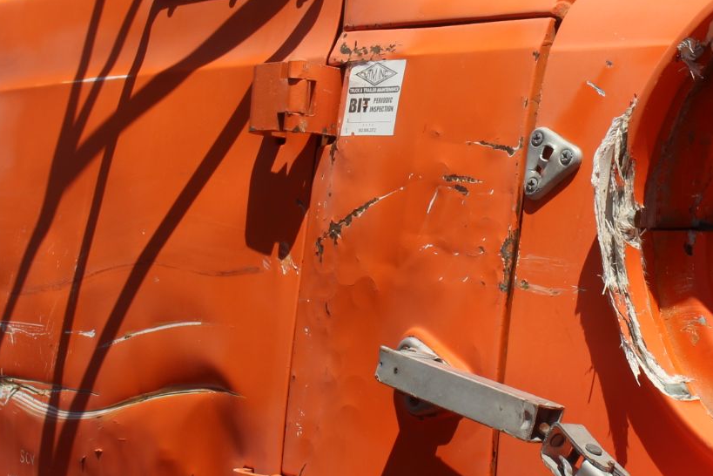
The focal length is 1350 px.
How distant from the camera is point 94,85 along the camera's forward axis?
2.25 meters

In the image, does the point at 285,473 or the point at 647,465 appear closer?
the point at 647,465

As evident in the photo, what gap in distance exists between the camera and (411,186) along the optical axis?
170 centimetres

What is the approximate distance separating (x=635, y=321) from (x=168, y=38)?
1.01 m

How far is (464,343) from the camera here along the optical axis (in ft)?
5.25

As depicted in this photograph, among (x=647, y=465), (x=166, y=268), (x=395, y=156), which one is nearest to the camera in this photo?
(x=647, y=465)

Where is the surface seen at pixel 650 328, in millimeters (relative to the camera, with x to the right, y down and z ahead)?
(313, 96, 1419)

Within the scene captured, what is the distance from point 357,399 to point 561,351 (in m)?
0.32

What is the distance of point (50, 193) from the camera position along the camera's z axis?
2.31 metres

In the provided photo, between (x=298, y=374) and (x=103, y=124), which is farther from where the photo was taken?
(x=103, y=124)

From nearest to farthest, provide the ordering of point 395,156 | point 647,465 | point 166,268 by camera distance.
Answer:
point 647,465 → point 395,156 → point 166,268

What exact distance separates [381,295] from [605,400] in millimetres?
357

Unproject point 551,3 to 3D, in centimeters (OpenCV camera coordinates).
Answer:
(24, -29, 165)

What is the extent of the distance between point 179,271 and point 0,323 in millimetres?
544

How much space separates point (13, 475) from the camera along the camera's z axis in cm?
236

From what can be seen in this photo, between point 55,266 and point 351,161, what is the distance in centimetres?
70

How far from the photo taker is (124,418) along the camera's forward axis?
210cm

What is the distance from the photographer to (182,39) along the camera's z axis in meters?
2.10

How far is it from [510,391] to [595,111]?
34 centimetres

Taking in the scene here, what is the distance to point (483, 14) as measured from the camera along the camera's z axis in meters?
1.71

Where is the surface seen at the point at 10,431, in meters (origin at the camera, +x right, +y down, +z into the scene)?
(-0.58, 0.32, 2.37)

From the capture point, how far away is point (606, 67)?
1537mm
